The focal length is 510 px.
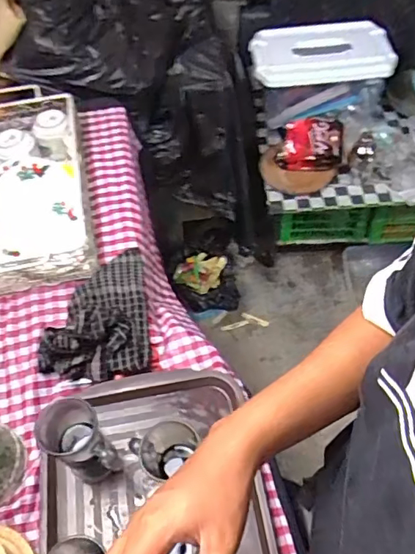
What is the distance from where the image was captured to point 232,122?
4.330 ft

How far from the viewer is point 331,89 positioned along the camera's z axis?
60.90 inches

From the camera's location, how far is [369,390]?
369mm

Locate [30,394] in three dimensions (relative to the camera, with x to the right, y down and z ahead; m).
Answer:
(-0.277, 0.184, 0.798)

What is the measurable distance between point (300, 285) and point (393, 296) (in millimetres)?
1379

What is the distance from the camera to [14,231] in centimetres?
86.9

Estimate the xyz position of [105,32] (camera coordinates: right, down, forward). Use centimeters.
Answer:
(-22.3, -53.6, 117.9)

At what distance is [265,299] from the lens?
177.9cm

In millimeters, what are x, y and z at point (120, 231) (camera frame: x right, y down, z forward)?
(-160, -83, 962)

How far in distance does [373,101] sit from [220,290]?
0.74 metres

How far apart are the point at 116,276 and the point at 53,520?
0.39 m

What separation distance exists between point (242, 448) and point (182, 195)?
3.768 ft

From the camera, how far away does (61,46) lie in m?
1.09

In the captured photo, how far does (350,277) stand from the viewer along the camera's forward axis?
1.79 m

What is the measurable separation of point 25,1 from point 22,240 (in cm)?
55.0

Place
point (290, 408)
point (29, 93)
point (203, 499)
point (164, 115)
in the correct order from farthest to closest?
point (164, 115) > point (29, 93) > point (290, 408) > point (203, 499)

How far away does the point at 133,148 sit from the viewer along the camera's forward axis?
113.3cm

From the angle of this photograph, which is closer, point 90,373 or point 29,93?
point 90,373

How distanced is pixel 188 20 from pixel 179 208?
0.49 metres

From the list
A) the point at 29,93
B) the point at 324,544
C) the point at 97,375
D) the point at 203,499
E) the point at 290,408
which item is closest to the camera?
the point at 203,499

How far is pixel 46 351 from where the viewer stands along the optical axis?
76.7 centimetres

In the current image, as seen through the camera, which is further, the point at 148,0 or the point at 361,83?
the point at 361,83
